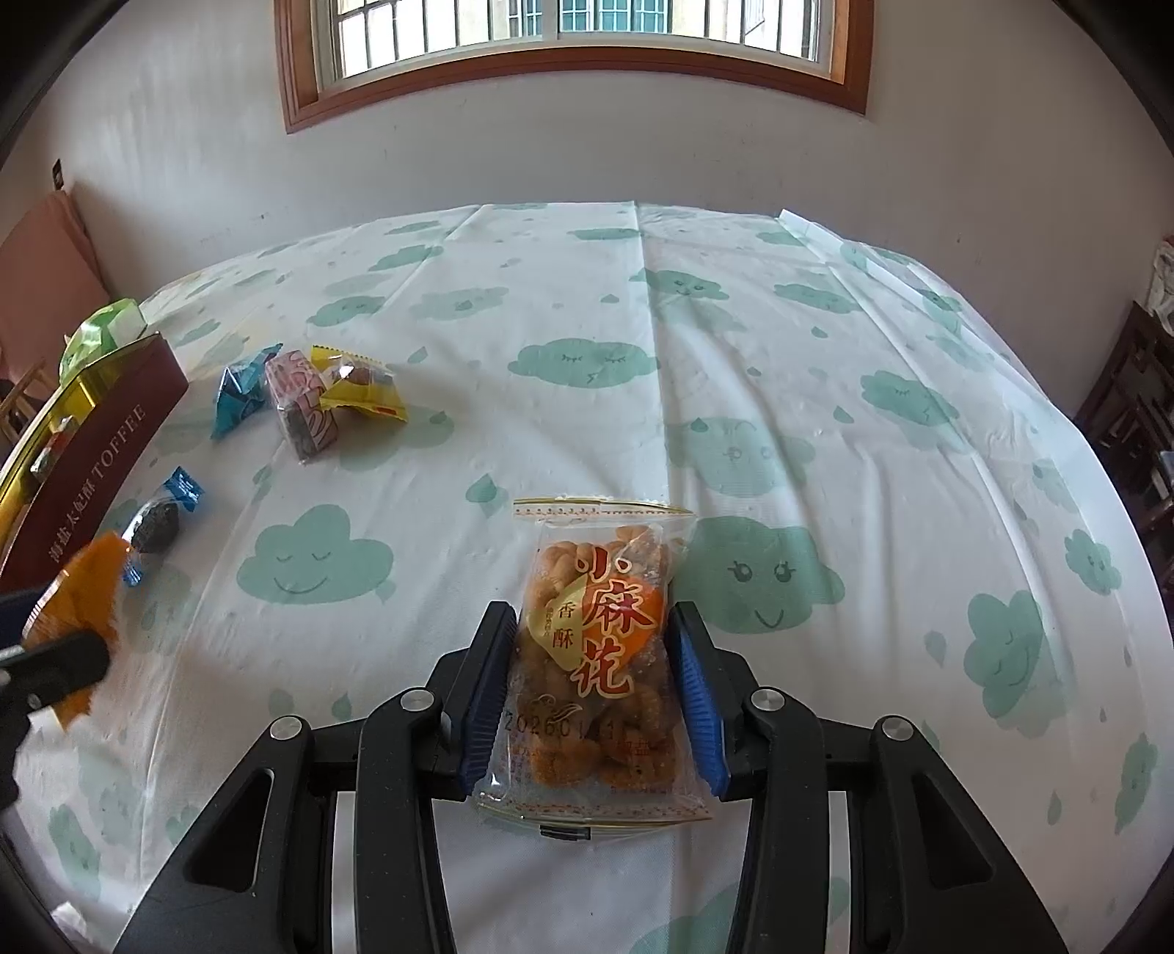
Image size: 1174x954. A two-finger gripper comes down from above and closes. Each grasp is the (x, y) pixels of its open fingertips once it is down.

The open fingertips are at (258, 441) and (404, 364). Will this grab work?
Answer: Yes

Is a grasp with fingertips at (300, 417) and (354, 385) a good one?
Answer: No

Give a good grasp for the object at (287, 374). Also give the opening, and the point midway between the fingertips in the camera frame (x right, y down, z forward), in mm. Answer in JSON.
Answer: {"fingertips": [[269, 440], [402, 370]], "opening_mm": 75, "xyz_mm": [-120, -44, 187]}

